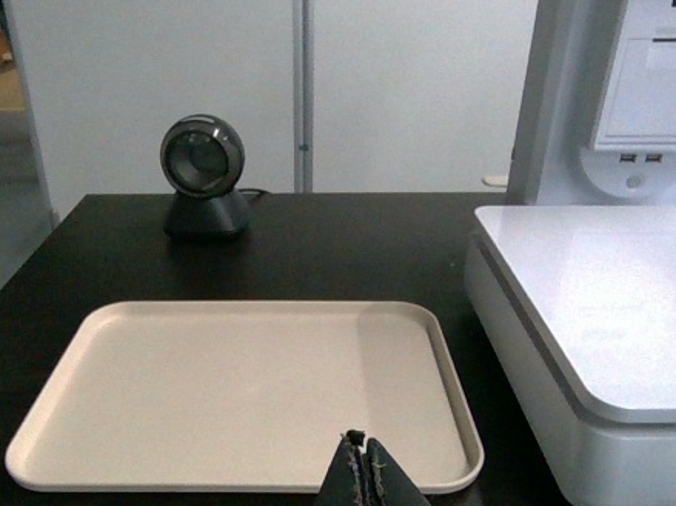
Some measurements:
Operator: I want to know how far the surface at (17, 480) is from the camera. (Unit: centimeters) Leave out the unit.
Robot: 35.7
Operator: Is the surface at (184, 379) at less than 20 cm from the camera?
Robot: No
Operator: Now determine: the surface at (160, 220) or the surface at (629, 71), which is farther from the camera?
Robot: surface at (160, 220)
Operator: the camera and the surface at (498, 305) less than 74 cm apart?
Robot: Yes
